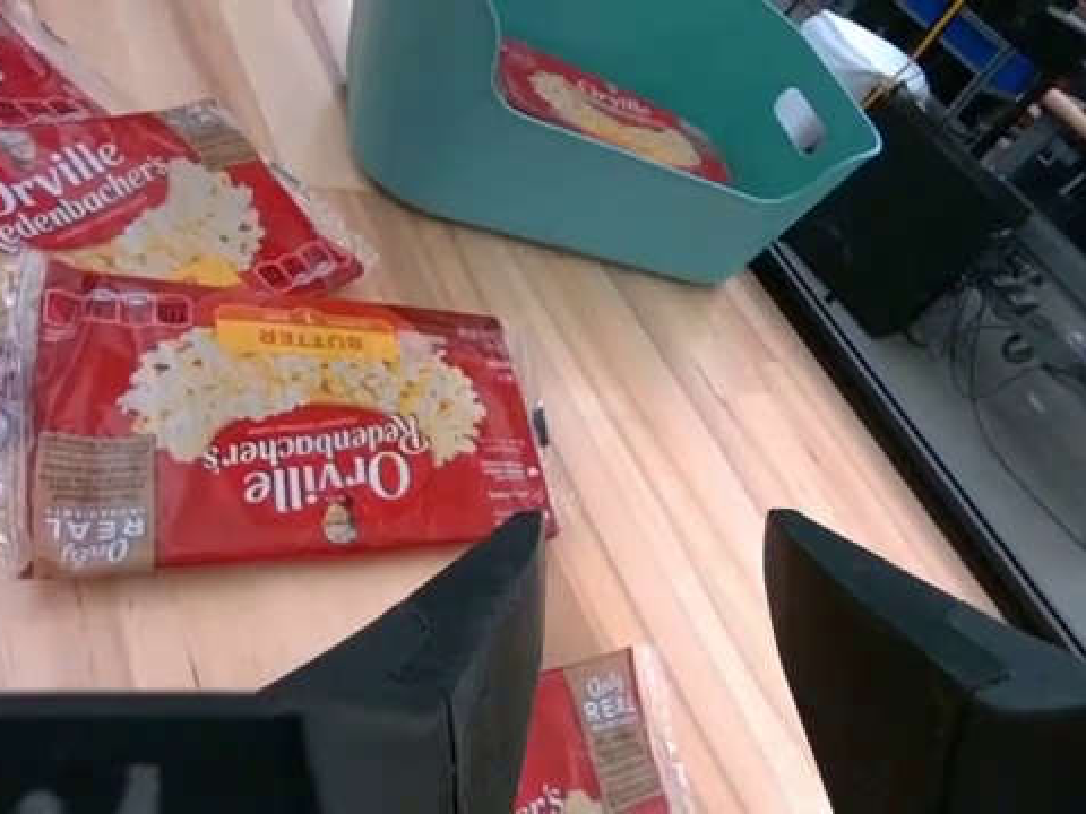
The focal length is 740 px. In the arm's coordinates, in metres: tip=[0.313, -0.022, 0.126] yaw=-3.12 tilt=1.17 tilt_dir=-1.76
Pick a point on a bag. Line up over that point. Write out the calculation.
Bag: pixel (263, 430)
Spot straight below the gripper: (413, 789)
Gap right in the picture: about -0.069 m
Gap up in the picture: about 0.095 m
Picture right, in the arm's axes = (cos(yaw), sin(yaw)) = (cos(-3.12), sin(-3.12)) = (-1.000, -0.022)
Picture up, in the arm's axes = (-sin(yaw), cos(yaw)) = (0.022, -1.000)
Move = gap right * picture right + gap up * picture up = -0.069 * (-1.000, -0.022) + 0.095 * (0.022, -1.000) = (0.071, -0.093) m
Goal = tip + move = (0.313, -0.022) + (0.071, -0.093) = (0.384, -0.115) m
Distance to move = sqrt(0.071^2 + (-0.093)^2) = 0.117 m
Lined up already (within 0.02 m)? 0.117 >= 0.02, so no
